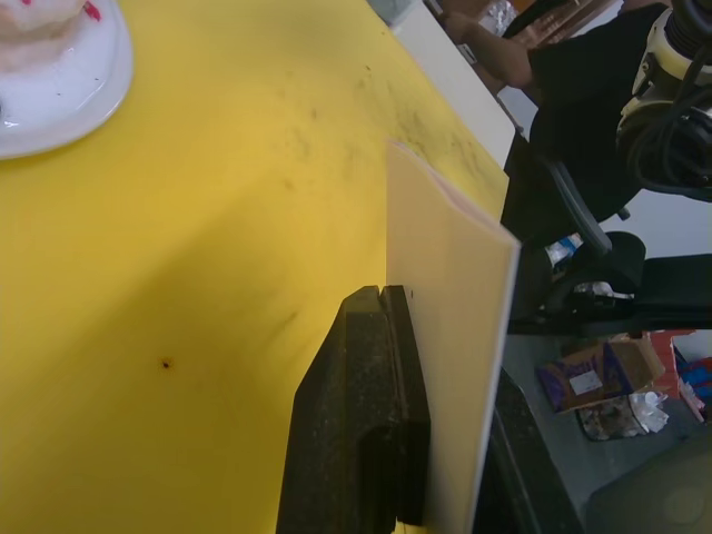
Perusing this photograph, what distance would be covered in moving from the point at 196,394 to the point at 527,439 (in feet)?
0.304

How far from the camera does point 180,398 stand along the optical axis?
0.118 m

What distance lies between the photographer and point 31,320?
0.102 m

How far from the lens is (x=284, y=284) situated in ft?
0.530

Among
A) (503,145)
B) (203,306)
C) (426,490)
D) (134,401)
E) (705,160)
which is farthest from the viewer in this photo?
(503,145)

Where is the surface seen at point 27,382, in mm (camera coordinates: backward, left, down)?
(-96, 73, 25)

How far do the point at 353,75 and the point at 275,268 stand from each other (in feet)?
0.563

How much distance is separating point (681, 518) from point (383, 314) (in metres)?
0.231

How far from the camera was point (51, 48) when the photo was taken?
4.63 inches

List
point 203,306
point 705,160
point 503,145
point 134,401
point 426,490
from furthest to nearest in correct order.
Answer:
point 503,145 → point 705,160 → point 203,306 → point 134,401 → point 426,490

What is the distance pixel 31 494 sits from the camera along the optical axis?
0.089 m

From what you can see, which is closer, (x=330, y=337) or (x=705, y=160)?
(x=330, y=337)

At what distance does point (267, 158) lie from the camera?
187 millimetres

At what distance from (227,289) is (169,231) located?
0.026 meters

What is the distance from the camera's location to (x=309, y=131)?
0.713 ft

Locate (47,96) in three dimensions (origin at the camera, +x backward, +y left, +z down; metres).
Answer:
(-0.120, 0.086, -0.048)

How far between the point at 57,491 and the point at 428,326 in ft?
0.291

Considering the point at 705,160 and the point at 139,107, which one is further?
the point at 705,160

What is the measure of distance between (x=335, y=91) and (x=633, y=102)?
189 mm

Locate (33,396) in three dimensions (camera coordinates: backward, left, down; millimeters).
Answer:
(-96, 71, 29)

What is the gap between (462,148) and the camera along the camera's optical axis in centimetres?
35.9

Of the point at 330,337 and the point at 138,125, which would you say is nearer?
the point at 330,337

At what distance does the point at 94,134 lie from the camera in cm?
13.6
